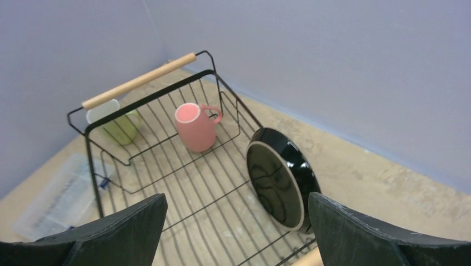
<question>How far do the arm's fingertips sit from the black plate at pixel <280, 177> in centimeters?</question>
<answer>24.7cm</answer>
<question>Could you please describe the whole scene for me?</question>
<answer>A black wire rack with a wooden bar along its end stands on a beige surface in front of a plain, pale wall. A pink mug and a round, shiny black dish are in the rack, and a greenish cup can be seen towards its left side. Two dark gripper fingers reach in from the bottom of the picture.</answer>
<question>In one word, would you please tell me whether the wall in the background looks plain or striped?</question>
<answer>Plain</answer>
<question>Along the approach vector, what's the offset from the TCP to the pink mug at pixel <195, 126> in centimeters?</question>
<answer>31.5cm</answer>
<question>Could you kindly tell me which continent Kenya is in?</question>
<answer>Kenya is in Africa.</answer>
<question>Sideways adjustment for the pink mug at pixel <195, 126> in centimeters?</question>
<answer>8.8cm to the left</answer>
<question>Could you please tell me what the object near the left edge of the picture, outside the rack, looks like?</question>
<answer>It looks like a clear plastic container.</answer>
